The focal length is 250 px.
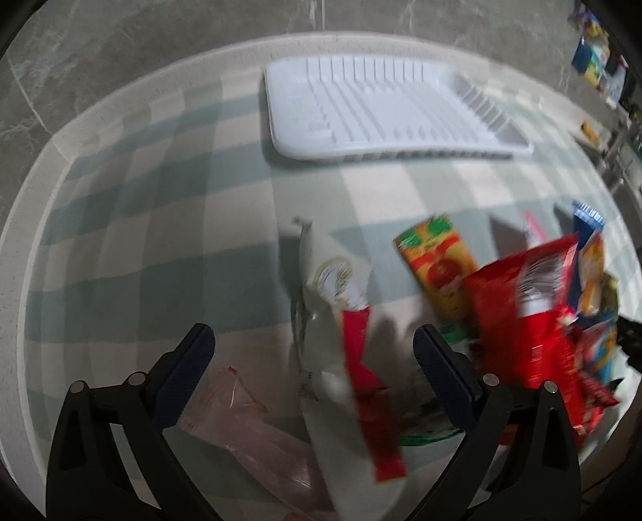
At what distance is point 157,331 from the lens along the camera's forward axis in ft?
0.437

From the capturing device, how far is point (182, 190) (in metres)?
0.181

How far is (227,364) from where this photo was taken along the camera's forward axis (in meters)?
0.126

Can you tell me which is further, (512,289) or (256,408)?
(256,408)

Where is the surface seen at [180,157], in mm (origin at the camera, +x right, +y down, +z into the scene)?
(-128, -96, 200)

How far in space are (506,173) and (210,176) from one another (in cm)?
28.7

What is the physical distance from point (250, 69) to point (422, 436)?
1.277ft

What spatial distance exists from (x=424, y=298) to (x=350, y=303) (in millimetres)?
66

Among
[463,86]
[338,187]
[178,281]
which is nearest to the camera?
[178,281]

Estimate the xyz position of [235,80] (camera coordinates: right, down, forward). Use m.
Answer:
(-0.100, -0.228, 0.248)

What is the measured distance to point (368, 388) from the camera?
0.091 m

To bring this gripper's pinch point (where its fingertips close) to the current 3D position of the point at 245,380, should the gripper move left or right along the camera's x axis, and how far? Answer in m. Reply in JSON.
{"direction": "left", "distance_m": 0.038}

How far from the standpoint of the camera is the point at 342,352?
9.5cm

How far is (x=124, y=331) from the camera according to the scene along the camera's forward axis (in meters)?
0.131

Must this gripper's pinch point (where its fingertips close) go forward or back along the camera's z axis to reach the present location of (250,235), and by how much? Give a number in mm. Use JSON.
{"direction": "forward", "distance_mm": 30}

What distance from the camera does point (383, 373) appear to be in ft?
0.405

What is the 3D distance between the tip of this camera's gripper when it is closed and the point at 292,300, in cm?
1.9

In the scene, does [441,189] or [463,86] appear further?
[463,86]

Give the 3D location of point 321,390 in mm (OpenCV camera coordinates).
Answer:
(3, 57, 95)

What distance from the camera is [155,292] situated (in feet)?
0.473

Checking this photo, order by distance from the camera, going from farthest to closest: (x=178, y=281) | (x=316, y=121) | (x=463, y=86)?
(x=463, y=86) → (x=316, y=121) → (x=178, y=281)

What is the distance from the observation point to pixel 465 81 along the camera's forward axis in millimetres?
234

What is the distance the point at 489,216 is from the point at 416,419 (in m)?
0.164

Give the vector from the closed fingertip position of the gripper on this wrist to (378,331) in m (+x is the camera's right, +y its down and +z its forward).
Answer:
(0.038, 0.007, 0.003)

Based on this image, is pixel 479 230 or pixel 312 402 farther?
pixel 479 230

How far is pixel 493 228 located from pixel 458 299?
8.2 cm

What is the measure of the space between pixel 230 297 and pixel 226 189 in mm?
86
